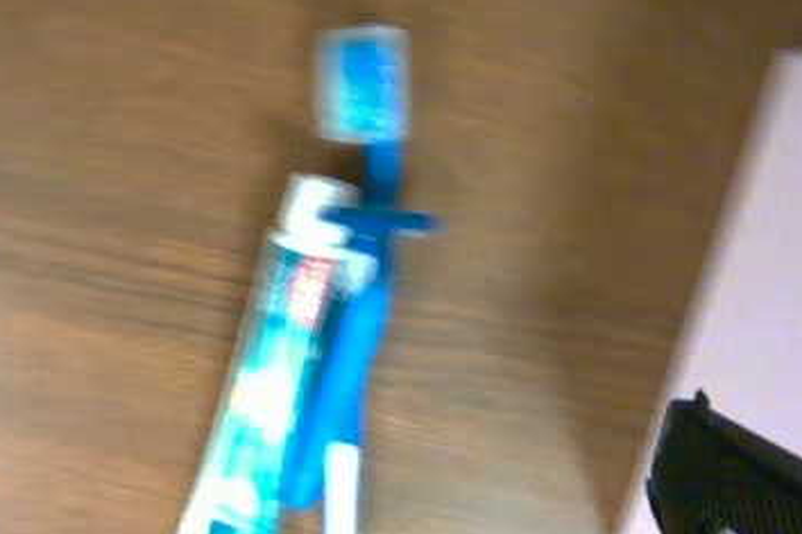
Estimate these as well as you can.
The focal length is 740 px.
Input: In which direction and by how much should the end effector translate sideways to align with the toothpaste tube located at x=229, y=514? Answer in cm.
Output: left 2.6
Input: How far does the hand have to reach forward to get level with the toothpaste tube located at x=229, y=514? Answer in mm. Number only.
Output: 108
